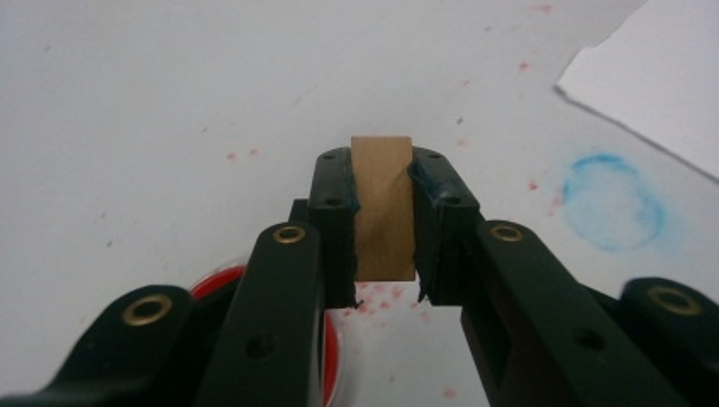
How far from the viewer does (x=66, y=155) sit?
0.203m

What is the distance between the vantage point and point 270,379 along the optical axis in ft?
0.152

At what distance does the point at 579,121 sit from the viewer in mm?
191

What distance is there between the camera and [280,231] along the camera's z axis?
0.078 metres

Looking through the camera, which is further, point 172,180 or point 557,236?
point 172,180

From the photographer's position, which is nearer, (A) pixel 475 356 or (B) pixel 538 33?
(A) pixel 475 356

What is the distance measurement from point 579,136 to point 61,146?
280mm

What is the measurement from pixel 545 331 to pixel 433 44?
19.4 cm

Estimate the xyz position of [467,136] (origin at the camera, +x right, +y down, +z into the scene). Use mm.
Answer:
(56, -35, 192)

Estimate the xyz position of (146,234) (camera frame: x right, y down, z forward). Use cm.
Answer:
(-10.7, 1.6, 18.4)

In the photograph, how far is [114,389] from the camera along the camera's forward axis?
0.149ft

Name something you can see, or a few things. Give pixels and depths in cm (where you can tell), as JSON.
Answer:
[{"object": "round red-rimmed dish", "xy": [219, 285]}, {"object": "small wooden block", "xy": [384, 211], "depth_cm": 10.0}]

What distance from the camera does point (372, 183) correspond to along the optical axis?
10.0 centimetres

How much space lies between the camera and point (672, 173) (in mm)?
179

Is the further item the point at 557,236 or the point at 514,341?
the point at 557,236

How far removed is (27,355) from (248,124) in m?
0.150

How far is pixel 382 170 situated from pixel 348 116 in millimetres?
108

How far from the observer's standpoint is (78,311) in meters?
0.174
